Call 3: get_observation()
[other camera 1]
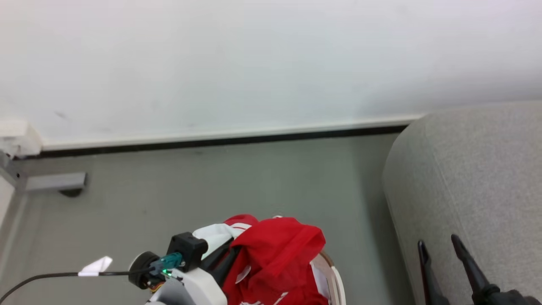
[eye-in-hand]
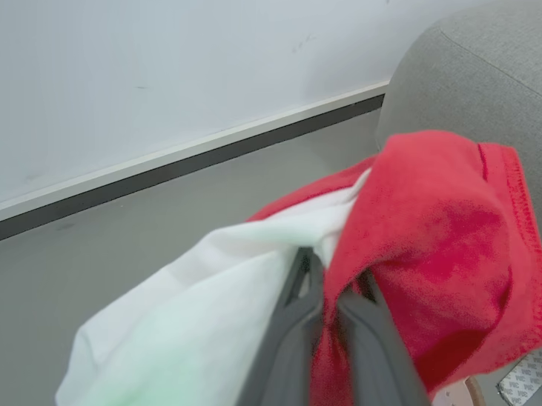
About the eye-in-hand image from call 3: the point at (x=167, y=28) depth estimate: 56.8 cm
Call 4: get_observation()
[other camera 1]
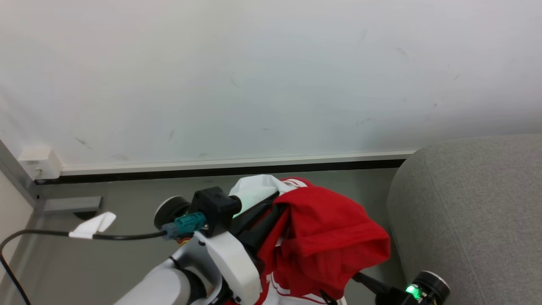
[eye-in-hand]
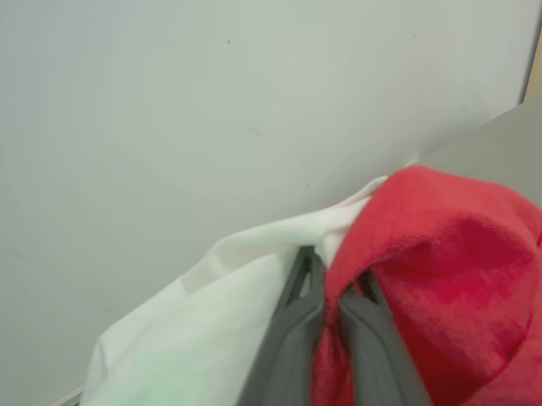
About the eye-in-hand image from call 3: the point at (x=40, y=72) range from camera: 53.3 cm
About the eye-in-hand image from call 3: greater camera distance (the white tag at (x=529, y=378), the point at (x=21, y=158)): the point at (x=21, y=158)
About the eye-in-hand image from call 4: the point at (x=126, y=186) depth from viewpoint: 63.2 cm
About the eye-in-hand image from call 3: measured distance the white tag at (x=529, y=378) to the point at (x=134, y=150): 74.4 cm
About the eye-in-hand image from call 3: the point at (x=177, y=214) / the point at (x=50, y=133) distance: 23.0 cm
